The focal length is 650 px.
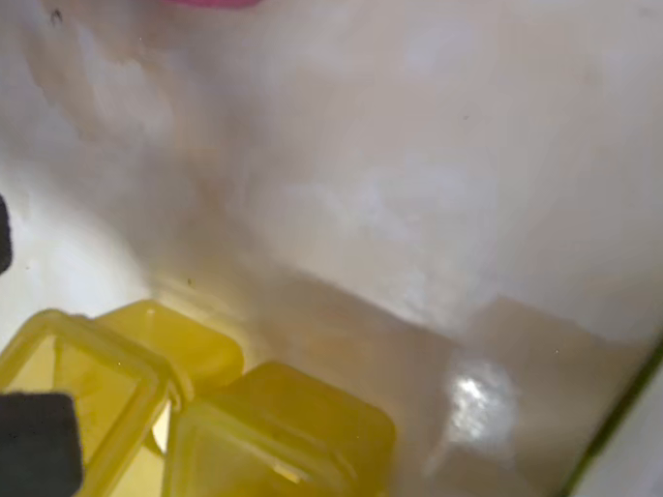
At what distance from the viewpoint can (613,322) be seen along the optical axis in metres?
0.088

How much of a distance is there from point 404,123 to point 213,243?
4.2 cm

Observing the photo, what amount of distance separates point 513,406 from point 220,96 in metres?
0.066

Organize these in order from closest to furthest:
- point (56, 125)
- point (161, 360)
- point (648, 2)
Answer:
point (648, 2) → point (161, 360) → point (56, 125)

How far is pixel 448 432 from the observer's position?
0.102 meters

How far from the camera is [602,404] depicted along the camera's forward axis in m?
0.090

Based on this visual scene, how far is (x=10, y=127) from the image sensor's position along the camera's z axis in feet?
0.458

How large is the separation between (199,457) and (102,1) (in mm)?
81

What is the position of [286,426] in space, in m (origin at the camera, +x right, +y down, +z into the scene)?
(-0.007, 0.024, 0.096)

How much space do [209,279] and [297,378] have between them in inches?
0.95

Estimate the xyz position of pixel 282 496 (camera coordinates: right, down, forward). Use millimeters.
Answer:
(-7, 32, 92)

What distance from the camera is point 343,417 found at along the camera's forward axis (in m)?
0.103

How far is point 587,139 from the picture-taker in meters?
0.085

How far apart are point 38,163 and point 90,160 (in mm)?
17

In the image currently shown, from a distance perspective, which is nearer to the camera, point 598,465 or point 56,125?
point 598,465

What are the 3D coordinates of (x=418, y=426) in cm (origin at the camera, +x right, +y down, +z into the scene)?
(1.3, 2.6, 10.4)

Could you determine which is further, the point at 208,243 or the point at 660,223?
the point at 208,243

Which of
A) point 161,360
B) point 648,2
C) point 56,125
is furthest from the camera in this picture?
point 56,125

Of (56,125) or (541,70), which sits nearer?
(541,70)

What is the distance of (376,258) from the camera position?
103 mm

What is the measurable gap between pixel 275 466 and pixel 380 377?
0.023m

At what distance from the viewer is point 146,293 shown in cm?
12.8

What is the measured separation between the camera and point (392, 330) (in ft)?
0.339
